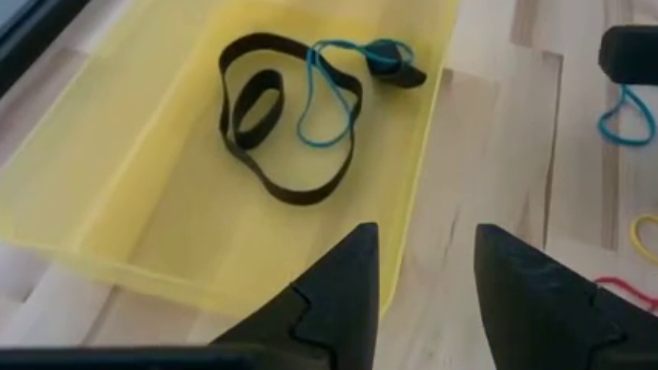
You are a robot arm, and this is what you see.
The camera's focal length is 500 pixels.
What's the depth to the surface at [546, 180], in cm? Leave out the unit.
30.8
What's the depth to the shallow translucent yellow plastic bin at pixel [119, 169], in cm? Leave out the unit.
31.6
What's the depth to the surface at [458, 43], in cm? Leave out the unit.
36.9
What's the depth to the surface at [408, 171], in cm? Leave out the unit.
31.2
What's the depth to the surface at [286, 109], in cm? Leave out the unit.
33.6
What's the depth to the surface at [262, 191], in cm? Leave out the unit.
30.7
